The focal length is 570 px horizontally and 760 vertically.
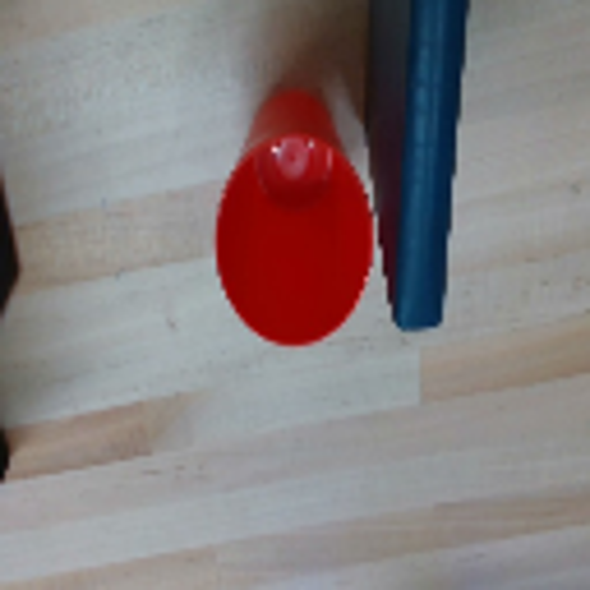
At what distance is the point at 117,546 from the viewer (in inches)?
17.85

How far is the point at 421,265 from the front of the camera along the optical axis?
8.06 inches

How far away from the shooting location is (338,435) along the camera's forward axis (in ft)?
1.36

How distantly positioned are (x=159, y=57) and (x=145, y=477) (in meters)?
0.23

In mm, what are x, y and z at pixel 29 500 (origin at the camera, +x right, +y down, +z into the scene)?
(-201, 117, 435)

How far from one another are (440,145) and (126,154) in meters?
0.21

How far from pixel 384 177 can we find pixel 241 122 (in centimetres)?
12.3

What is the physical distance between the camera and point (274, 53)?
0.32 metres

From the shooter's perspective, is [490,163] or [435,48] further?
[490,163]

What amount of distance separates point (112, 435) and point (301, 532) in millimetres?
155

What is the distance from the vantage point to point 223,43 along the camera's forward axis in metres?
0.31

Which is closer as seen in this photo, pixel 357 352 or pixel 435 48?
pixel 435 48

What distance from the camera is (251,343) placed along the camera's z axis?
1.265 ft

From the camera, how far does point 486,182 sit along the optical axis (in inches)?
13.58

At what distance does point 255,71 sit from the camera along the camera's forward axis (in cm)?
32.0

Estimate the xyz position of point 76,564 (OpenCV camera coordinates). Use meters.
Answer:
(-0.176, 0.163, 0.461)

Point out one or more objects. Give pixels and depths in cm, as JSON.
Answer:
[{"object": "upright dark-blue panel", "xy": [421, 163], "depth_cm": 19.3}, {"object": "red cup", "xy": [297, 232], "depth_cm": 32.7}]

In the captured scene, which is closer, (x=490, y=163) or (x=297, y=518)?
(x=490, y=163)
